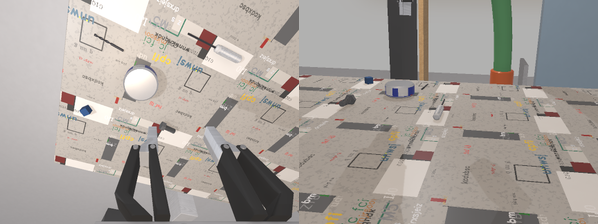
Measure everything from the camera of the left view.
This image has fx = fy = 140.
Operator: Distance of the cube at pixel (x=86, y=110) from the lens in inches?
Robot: 14.7
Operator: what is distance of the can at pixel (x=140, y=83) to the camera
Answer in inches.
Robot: 12.6
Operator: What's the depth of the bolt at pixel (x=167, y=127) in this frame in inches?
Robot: 16.2
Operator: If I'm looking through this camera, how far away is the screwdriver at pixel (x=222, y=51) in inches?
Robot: 11.9
